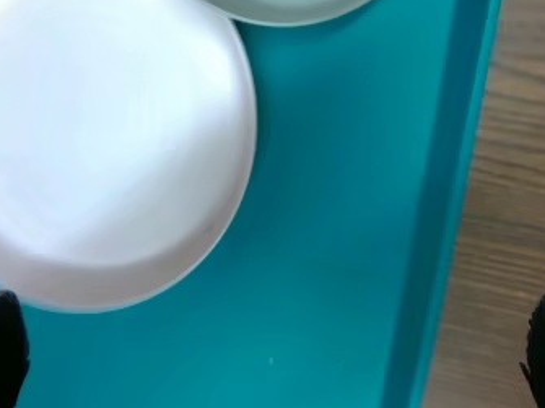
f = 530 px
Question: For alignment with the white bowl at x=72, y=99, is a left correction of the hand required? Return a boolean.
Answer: true

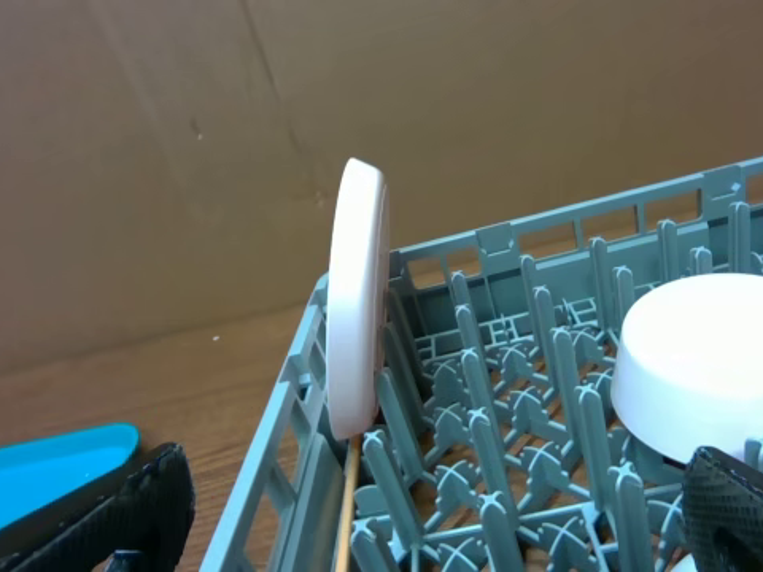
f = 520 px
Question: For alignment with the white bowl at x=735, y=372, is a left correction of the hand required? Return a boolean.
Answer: false

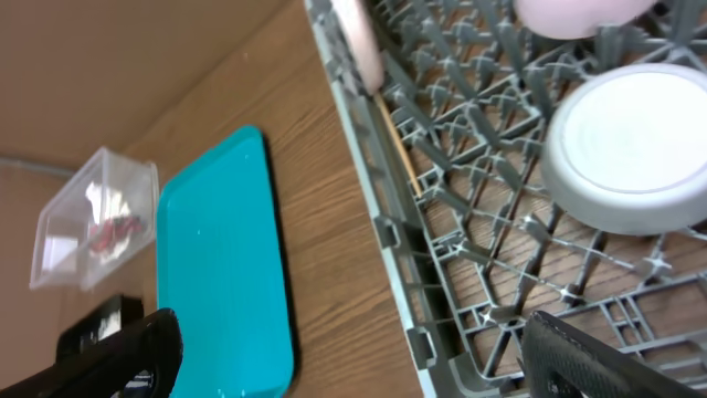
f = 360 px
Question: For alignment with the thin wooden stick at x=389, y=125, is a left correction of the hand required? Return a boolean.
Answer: false

